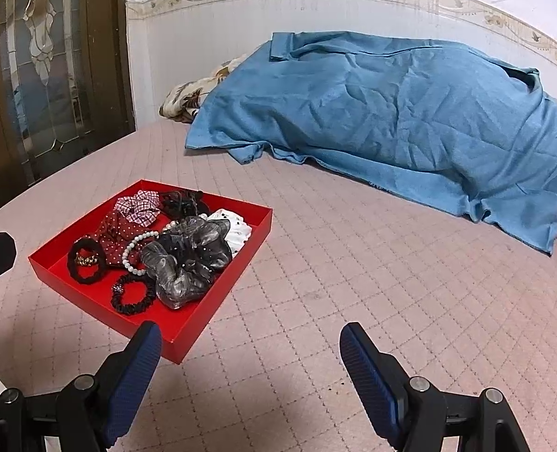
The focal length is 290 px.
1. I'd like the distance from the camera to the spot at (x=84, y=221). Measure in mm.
332 mm.
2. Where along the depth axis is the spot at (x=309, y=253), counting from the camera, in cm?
37 cm.
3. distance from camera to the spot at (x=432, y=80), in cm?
51 cm.
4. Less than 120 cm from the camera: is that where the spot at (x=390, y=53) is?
Yes.
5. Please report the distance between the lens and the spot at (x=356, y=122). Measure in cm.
57 cm.
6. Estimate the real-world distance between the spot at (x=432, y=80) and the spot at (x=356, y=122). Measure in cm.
22 cm.
